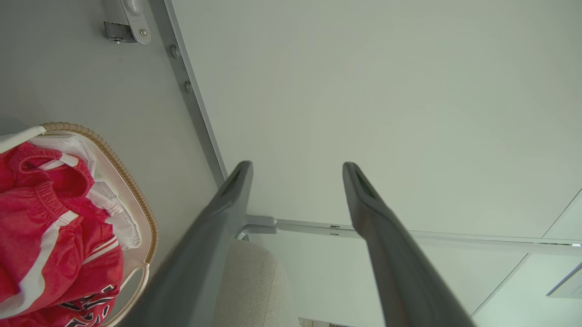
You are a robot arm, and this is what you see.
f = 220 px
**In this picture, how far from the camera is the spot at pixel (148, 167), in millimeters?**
577 mm.

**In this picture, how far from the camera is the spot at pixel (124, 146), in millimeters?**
506 mm.

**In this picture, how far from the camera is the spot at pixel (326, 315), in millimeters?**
1448 mm.

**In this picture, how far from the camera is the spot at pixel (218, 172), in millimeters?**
914 mm.

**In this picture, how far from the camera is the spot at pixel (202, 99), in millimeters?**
668 mm.

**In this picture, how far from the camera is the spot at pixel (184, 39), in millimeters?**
570 mm.

